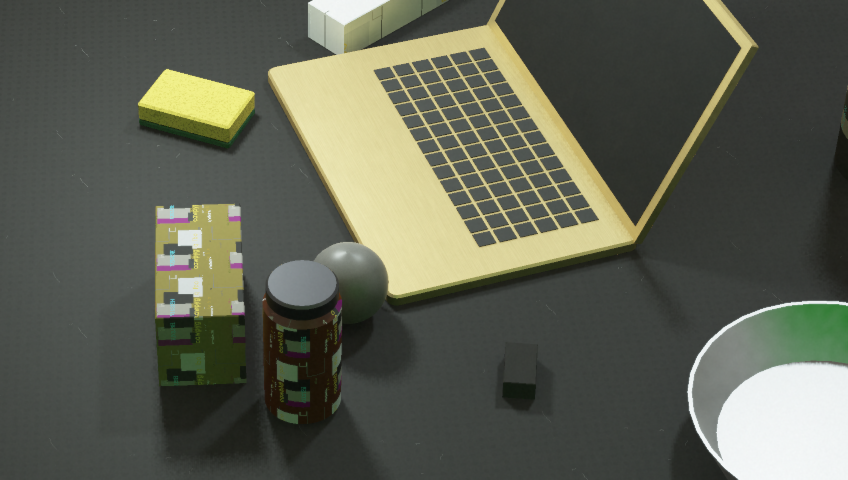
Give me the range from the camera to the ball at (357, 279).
1.84 m
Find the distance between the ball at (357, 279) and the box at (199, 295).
0.13 m
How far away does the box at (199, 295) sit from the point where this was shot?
1.79 m
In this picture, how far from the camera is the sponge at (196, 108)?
2.05 m
